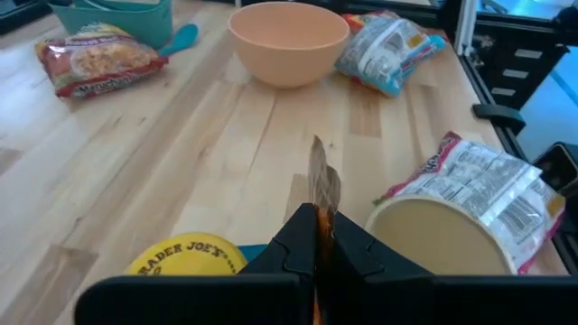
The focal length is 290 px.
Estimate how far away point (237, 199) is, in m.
0.263
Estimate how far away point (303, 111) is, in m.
0.362
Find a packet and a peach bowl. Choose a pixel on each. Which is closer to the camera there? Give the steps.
Packet: at (95, 61), depth ≈ 33.6 cm
Peach bowl: at (290, 34), depth ≈ 42.1 cm
Depths: 33.6 < 42.1
Closer: packet
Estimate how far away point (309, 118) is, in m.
0.352
